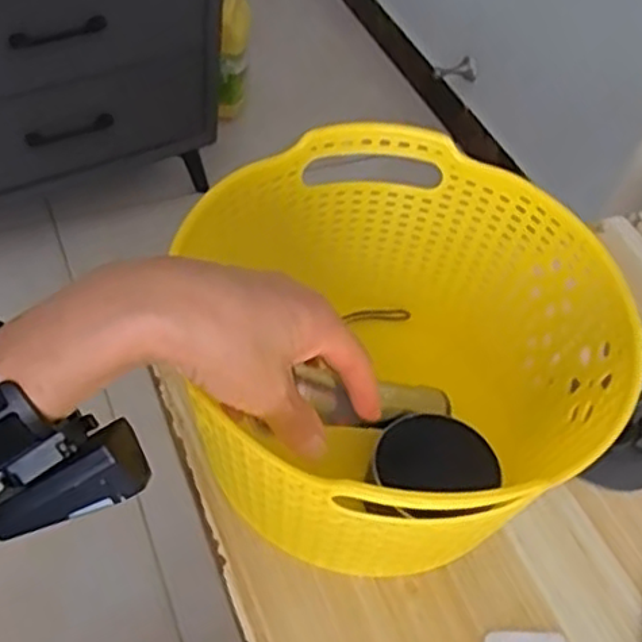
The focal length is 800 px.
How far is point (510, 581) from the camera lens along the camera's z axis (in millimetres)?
446

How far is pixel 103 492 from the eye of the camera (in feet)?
1.120

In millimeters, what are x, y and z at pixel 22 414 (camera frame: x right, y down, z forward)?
(-117, 37, 308)

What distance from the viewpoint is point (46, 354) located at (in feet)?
0.983

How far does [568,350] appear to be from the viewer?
0.468 m

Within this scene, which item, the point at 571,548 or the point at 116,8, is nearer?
the point at 571,548

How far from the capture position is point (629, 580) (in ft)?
1.481

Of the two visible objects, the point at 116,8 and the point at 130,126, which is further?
the point at 130,126

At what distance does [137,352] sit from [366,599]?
211mm

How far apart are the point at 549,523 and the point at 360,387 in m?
0.150

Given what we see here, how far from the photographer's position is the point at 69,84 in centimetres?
104.1

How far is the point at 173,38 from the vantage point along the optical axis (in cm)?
105.9

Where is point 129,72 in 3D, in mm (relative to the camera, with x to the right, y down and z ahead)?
(-261, -337, 1068)

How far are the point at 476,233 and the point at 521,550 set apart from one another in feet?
0.622

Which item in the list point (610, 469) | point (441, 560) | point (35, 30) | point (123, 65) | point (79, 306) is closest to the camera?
point (79, 306)

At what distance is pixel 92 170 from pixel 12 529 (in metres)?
0.892

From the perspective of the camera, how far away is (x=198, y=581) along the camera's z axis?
0.866 metres

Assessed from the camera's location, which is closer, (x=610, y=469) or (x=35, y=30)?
(x=610, y=469)

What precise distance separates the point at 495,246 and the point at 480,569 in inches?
7.54

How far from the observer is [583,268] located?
452 mm

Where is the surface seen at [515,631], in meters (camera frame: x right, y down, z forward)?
(0.103, 0.165, 0.431)

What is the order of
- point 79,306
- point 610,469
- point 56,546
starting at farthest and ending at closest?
point 56,546 > point 610,469 > point 79,306

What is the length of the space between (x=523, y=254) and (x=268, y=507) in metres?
0.219
